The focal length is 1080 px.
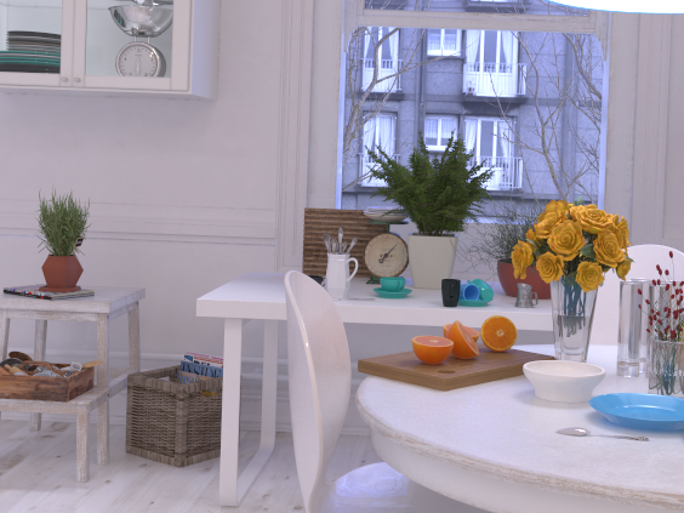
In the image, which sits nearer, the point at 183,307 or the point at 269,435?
the point at 269,435

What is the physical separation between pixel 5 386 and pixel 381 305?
123 cm

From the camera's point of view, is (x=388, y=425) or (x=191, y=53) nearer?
(x=388, y=425)

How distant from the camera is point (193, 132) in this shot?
13.5ft

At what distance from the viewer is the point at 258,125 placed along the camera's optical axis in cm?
409

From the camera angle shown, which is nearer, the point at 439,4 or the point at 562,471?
the point at 562,471

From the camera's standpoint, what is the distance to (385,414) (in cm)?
177

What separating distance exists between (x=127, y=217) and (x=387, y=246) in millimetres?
1110

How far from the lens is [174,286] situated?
4.18 metres

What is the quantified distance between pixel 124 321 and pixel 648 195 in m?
2.05

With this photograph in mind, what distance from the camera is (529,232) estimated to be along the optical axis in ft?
7.14

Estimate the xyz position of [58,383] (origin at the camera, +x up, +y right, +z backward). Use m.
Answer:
(-0.39, -0.87, -3.43)

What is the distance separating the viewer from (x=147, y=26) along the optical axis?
3.70 metres

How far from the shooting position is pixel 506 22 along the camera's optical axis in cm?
408

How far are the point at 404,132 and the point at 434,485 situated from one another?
5.87 metres

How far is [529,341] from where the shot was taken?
13.3 ft

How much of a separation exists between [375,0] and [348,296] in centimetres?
142

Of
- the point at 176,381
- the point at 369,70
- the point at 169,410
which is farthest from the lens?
the point at 369,70

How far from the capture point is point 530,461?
1508mm

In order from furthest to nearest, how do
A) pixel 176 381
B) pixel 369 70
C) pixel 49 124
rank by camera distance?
pixel 369 70
pixel 49 124
pixel 176 381

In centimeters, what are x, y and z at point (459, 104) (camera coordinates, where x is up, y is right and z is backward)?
(104, 80, -730)

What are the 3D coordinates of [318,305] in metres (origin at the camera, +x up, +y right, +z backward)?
(-0.09, -0.04, -2.00)

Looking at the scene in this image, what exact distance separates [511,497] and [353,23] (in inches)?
115
